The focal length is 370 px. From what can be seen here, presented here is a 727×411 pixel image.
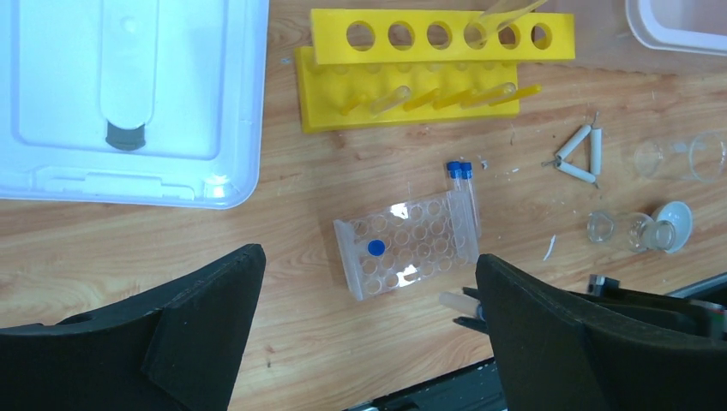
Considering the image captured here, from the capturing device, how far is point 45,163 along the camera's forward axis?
0.29m

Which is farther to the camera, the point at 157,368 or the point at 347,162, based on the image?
the point at 347,162

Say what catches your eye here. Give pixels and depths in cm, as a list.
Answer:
- white dish (681, 217): 47.2 cm
- white triangle (579, 155): 44.5 cm
- rack (406, 244): 37.8 cm

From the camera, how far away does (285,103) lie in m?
0.34

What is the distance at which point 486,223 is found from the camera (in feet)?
1.37

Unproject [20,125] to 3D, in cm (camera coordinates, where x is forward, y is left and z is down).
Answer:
(28.8, 27.5, -6.6)

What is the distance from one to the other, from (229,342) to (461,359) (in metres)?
0.36

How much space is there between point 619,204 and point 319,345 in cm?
40.9

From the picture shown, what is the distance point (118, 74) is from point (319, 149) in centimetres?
17.6

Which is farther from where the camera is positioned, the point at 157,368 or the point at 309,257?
the point at 309,257

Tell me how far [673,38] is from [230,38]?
0.36m

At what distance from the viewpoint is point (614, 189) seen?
0.47 meters

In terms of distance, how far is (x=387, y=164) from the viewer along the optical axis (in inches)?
14.90

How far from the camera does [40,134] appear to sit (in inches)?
11.46

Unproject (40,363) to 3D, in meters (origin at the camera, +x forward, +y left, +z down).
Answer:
(0.051, 0.045, 0.021)

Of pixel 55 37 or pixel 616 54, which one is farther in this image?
pixel 616 54

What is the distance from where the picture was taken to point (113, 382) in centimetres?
6.4

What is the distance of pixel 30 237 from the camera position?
298 millimetres
